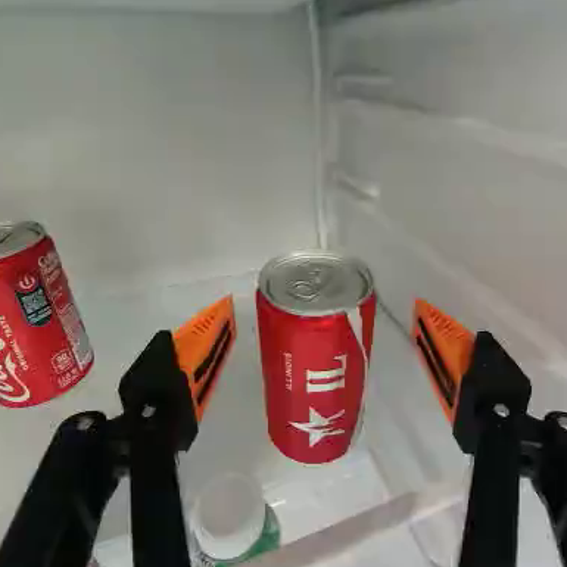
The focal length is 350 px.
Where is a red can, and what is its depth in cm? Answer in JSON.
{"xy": [314, 373], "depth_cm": 15.5}
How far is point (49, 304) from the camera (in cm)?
20.1
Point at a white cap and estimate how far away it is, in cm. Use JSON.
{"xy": [230, 517], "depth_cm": 19.3}
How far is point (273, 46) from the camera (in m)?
0.318
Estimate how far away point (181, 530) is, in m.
0.085
